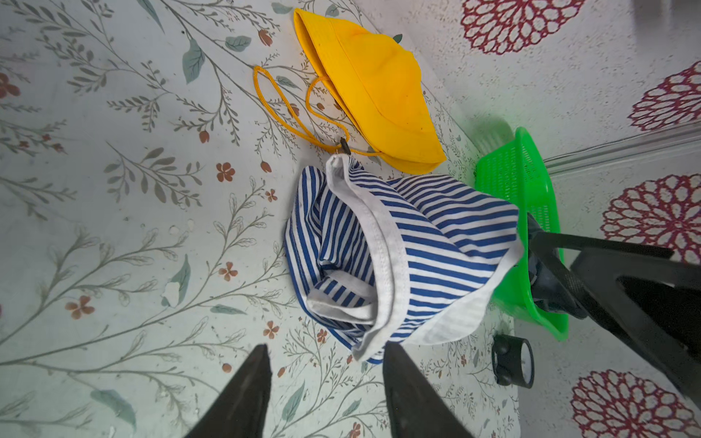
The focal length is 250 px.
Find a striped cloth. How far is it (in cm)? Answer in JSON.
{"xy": [402, 251], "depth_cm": 17.9}
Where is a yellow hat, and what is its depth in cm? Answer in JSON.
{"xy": [371, 70], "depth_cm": 32.8}
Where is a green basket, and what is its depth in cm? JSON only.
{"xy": [512, 177], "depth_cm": 47.5}
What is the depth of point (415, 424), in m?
0.071
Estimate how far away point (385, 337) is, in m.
0.192
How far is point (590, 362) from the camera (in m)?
0.533
